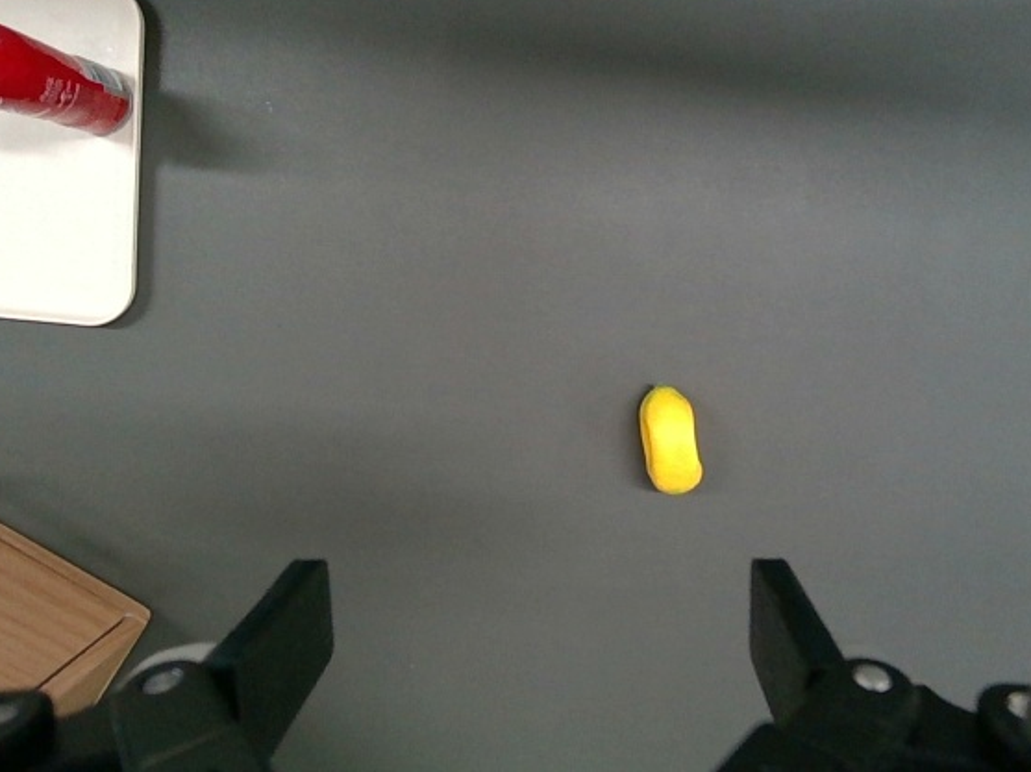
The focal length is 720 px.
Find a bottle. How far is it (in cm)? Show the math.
Position in the image: (26, 76)
Edge pixels: (38, 118), (57, 50)
Apparent size = sqrt((57 - 38)^2 + (118 - 50)^2) = 71 px
Physical size: about 4.7 cm
Distance = focal length * physical size / apparent size = 720 * 4.7 / 71 = 47.7 cm
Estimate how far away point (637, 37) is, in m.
0.562
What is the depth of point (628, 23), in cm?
56.1
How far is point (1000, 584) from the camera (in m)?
0.620
